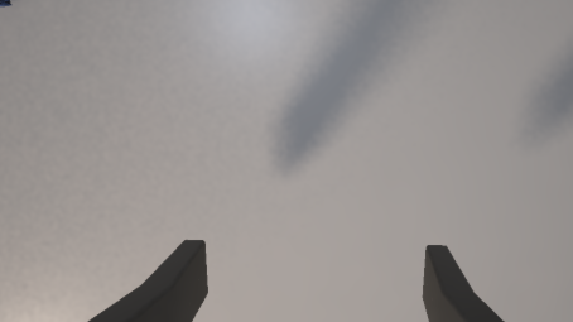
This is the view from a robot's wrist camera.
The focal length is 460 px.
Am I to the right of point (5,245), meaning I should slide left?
yes
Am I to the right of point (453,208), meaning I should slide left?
no
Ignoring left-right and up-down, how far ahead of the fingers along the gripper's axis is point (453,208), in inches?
1.5 inches more.
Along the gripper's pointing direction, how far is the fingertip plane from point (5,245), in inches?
Around 0.8 inches to go.
